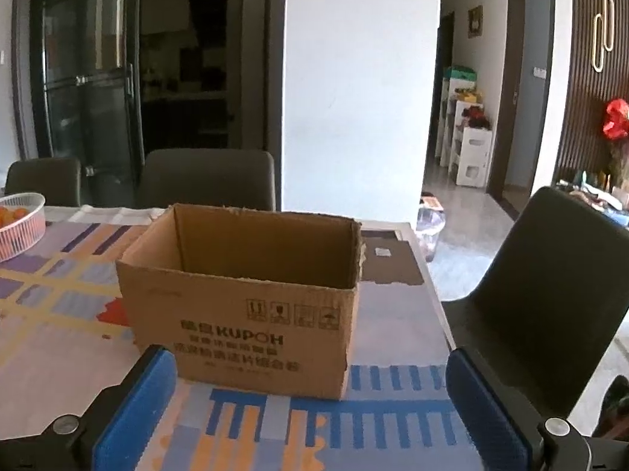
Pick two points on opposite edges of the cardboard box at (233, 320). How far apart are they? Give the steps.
True size: about 20.4 cm
Edge pixels: (226, 386), (245, 210)
Apparent size = sqrt((245 - 226)^2 + (386 - 210)^2) = 177 px
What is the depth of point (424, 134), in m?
1.43
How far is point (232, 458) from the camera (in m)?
0.30
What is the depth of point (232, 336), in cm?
33.8
